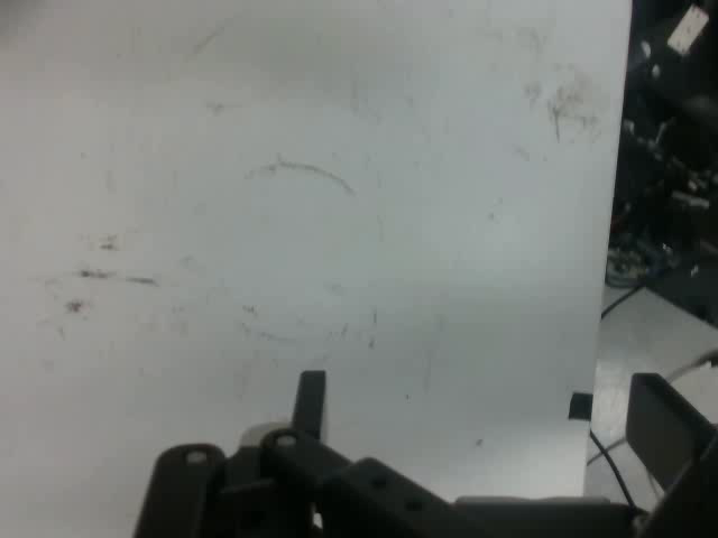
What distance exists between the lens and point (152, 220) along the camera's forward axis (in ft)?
1.406

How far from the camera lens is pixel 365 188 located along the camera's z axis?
42.9 centimetres

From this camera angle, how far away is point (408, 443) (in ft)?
1.476

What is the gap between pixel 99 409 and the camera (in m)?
0.443

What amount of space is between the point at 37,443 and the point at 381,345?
233 millimetres

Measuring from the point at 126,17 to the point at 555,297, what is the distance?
1.043ft

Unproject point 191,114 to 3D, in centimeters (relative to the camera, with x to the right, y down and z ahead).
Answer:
(-10.4, -9.5, 42.1)

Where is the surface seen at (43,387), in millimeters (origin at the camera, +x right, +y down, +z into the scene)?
(-204, 77, 441)

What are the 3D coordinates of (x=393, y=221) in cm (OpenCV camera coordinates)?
(2.1, -3.0, 43.1)

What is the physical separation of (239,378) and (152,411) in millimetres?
61

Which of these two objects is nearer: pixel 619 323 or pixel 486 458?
pixel 486 458

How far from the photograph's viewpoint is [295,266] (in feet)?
1.423

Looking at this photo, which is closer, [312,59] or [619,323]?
[312,59]

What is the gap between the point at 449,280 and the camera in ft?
1.432

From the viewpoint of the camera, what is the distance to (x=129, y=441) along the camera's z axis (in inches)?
17.57

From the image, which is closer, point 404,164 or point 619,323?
point 404,164

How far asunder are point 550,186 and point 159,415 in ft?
0.955

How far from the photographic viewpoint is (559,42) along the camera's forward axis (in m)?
0.420

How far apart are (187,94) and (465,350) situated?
23.8 centimetres

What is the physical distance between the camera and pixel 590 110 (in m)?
0.425

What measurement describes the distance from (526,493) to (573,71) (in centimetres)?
27.5
